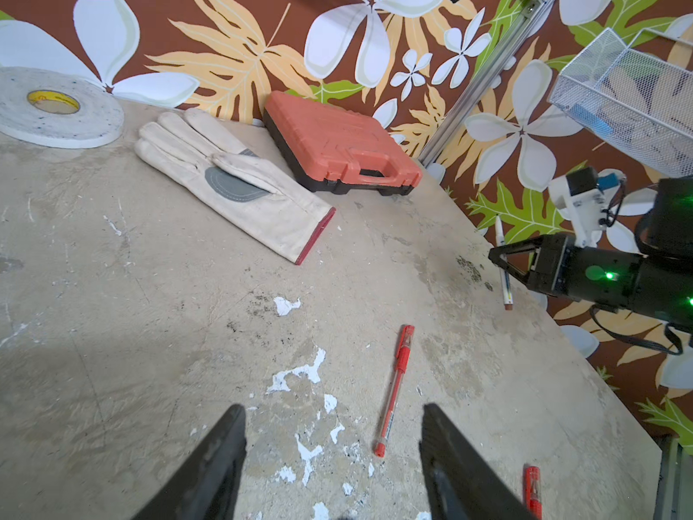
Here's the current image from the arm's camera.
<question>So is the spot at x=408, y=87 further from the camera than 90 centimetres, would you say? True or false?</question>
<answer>False.</answer>
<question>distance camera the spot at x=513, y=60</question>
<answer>~67.8 centimetres.</answer>
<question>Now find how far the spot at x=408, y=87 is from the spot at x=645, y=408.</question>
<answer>~74.0 centimetres.</answer>
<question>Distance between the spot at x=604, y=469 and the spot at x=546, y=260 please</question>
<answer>~28.3 centimetres.</answer>
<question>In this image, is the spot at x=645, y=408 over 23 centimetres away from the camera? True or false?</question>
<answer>True.</answer>
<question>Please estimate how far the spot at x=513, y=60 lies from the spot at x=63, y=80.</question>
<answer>~82.8 centimetres.</answer>
